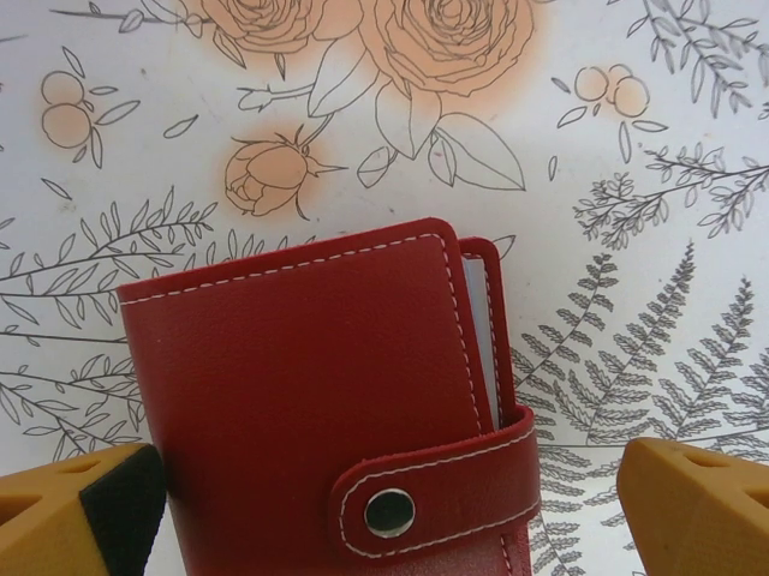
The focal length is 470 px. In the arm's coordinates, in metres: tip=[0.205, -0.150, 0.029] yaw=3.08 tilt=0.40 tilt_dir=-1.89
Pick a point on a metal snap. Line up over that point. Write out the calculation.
Metal snap: pixel (391, 510)
Going straight down, the gripper lands at: (389, 464)
Offset right in the picture ≈ -0.001 m
Offset up in the picture ≈ -0.007 m
Picture right, in the arm's axes = (cos(yaw), sin(yaw)) = (cos(3.08), sin(3.08)) = (-0.998, 0.062)
Picture up, in the arm's axes = (-sin(yaw), cos(yaw)) = (-0.062, -0.998)
Move = offset right · picture right + offset up · picture up = -0.001 · (-0.998, 0.062) + (-0.007) · (-0.062, -0.998) = (0.001, 0.007) m
New position = tip + move = (0.205, -0.150) + (0.001, 0.007) = (0.206, -0.143) m
Length of the move = √(0.001² + 0.007²) = 0.007 m
Lined up to begin with (within 0.02 m)? 0.007 < 0.02, so yes
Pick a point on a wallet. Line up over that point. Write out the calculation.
Wallet: pixel (343, 432)
Going straight down, the gripper lands at: (389, 464)
Offset right in the picture ≈ -0.008 m
Offset up in the picture ≈ 0.007 m
Picture right, in the arm's axes = (cos(yaw), sin(yaw)) = (cos(3.08), sin(3.08)) = (-0.998, 0.062)
Picture up, in the arm's axes = (-sin(yaw), cos(yaw)) = (-0.062, -0.998)
Move = offset right · picture right + offset up · picture up = -0.008 · (-0.998, 0.062) + 0.007 · (-0.062, -0.998) = (0.008, -0.007) m
New position = tip + move = (0.205, -0.150) + (0.008, -0.007) = (0.213, -0.157) m
Length of the move = √(0.008² + (-0.007)²) = 0.011 m
Lined up to begin with (within 0.02 m)? 0.011 < 0.02, so yes
